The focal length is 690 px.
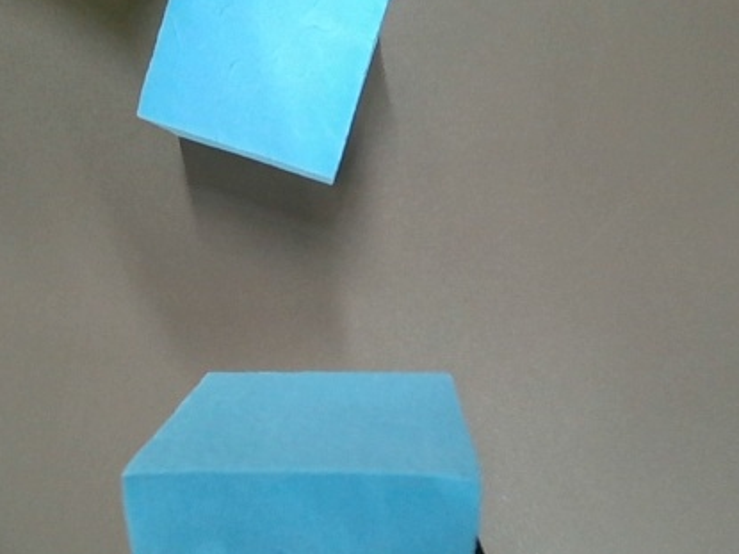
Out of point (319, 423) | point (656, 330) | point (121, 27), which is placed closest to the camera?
point (319, 423)

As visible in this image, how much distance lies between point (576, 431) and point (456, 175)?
0.12 meters

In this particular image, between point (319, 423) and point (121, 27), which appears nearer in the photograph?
point (319, 423)

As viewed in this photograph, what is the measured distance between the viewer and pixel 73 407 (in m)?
0.27

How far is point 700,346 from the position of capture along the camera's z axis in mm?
281

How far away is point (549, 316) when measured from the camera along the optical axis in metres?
0.28

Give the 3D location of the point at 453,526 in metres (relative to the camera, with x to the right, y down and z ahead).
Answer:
(0.014, 0.042, 0.113)

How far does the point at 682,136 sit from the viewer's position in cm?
27.1

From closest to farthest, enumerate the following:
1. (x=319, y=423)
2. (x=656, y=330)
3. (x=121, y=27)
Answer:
(x=319, y=423) → (x=121, y=27) → (x=656, y=330)

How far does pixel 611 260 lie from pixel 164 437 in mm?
204

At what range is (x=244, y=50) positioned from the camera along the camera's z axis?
0.20m

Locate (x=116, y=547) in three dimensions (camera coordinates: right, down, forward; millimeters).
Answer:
(-103, 110, 274)

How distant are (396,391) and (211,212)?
0.13 meters

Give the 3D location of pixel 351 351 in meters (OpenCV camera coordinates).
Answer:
(-0.007, 0.030, 0.272)

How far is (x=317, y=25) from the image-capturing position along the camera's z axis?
0.20m

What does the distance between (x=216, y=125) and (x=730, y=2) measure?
0.20 metres

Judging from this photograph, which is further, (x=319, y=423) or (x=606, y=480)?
(x=606, y=480)

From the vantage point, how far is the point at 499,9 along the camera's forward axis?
262 mm

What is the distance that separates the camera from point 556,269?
0.27m

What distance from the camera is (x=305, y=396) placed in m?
0.15

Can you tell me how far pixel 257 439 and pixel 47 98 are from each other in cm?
19.0

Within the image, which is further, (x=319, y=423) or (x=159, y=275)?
(x=159, y=275)

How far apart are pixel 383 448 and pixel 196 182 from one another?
16.9 centimetres
